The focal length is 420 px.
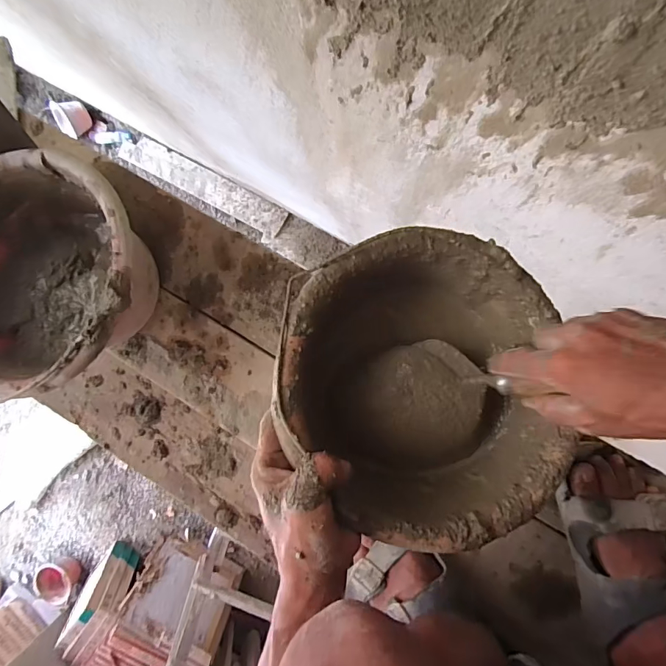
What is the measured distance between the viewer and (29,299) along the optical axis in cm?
47.9

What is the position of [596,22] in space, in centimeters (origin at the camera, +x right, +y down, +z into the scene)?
(22.8, -27.2, 36.1)

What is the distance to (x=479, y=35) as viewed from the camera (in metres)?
0.439

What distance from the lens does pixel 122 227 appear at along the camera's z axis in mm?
396

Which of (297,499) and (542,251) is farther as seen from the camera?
(542,251)

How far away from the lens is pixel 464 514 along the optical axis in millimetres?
345

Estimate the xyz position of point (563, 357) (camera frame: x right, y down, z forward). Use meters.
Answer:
(0.151, 0.015, 0.286)

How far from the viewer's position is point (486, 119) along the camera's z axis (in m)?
0.583

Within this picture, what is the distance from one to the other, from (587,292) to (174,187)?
235.6cm

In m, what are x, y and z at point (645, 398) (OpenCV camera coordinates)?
(0.186, 0.038, 0.264)

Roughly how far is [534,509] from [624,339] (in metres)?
0.152

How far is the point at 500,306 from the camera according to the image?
15.46 inches

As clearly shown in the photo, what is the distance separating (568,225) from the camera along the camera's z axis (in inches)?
30.92

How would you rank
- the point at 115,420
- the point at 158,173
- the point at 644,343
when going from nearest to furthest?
1. the point at 644,343
2. the point at 115,420
3. the point at 158,173

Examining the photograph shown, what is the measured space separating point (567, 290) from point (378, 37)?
815 millimetres

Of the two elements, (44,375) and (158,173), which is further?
(158,173)

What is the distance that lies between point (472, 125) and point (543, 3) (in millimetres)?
248

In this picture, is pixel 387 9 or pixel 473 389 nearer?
pixel 473 389

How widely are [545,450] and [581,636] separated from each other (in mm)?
293

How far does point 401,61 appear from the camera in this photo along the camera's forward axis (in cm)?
54.8

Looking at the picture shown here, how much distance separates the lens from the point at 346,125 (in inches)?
32.85

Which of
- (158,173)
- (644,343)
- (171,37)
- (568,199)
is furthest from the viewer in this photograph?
(158,173)

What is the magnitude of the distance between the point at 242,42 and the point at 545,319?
71.0 centimetres
